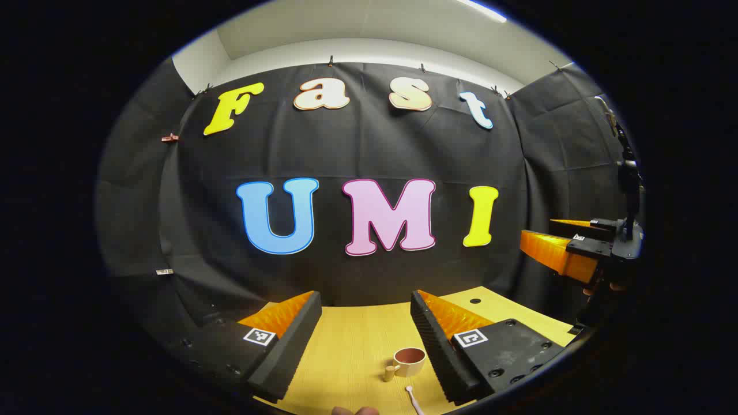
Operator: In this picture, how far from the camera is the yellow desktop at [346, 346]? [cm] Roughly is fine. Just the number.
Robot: 43
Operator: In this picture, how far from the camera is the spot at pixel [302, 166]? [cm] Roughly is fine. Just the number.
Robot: 62
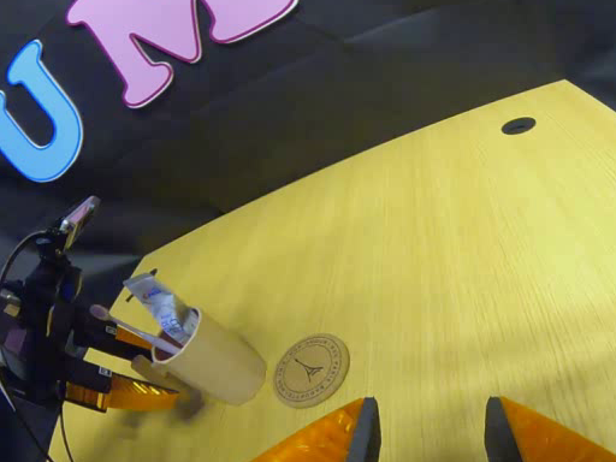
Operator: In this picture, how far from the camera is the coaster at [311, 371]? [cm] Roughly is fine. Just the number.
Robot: 35
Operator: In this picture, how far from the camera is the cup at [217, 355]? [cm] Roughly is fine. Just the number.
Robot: 35
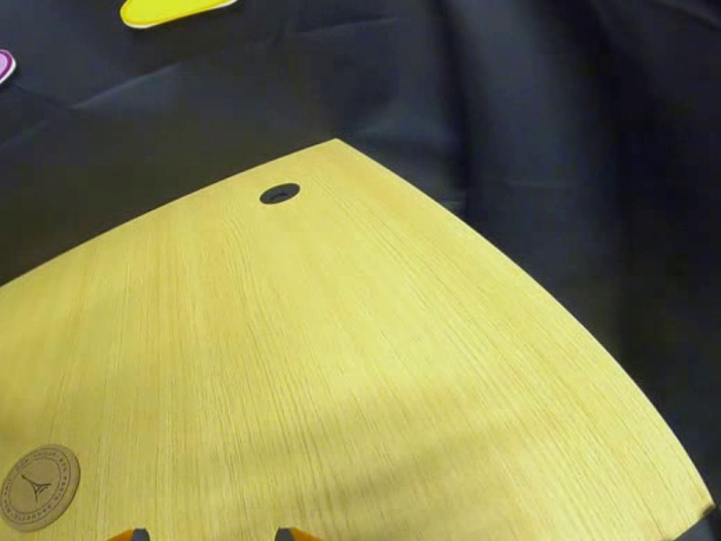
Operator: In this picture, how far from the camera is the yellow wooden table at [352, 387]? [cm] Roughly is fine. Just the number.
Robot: 29
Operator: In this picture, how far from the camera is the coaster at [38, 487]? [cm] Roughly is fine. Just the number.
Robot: 24
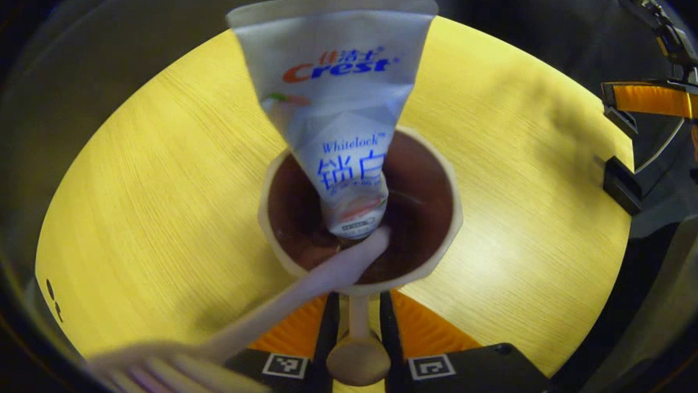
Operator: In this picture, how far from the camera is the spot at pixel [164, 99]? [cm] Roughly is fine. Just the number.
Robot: 28
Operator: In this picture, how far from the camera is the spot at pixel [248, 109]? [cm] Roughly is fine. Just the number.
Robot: 25
